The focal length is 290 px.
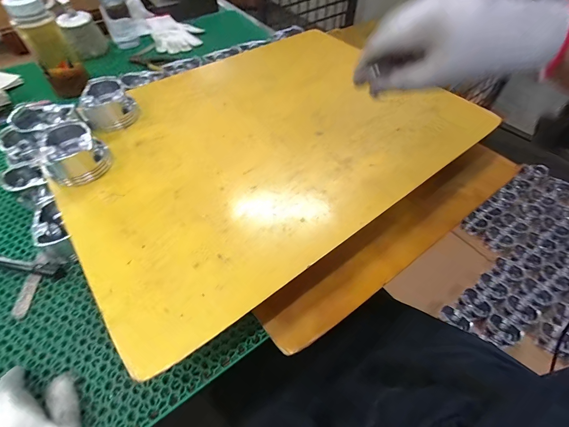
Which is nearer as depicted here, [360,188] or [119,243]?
[119,243]

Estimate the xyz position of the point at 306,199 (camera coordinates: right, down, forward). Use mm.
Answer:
(30, -20, 399)

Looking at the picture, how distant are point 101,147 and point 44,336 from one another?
0.858ft

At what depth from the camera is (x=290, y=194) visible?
403mm

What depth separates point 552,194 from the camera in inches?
41.97

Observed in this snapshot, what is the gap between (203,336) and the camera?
0.298m

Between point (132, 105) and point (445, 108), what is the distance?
1.722 ft

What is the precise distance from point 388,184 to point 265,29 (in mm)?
804

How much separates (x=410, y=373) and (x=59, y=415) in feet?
1.449

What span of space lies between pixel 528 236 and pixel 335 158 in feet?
3.019

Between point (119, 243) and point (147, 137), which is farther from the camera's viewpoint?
point (147, 137)

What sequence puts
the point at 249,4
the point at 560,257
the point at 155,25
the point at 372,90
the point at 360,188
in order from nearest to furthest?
the point at 372,90
the point at 360,188
the point at 155,25
the point at 560,257
the point at 249,4

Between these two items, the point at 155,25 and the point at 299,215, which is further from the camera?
the point at 155,25

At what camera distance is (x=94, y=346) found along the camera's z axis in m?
0.343

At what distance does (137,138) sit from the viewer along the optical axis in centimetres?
47.9

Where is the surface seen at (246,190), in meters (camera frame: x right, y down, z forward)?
(-0.053, -0.033, 0.412)

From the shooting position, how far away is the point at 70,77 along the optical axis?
2.026ft

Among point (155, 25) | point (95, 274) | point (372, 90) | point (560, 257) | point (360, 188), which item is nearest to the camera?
point (372, 90)

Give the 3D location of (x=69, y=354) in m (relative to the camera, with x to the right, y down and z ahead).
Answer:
(-0.247, 0.162, 0.338)

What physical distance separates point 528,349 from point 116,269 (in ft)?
3.296

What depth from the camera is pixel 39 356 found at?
1.103 feet

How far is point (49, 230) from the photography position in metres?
0.395

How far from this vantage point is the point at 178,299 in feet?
1.031
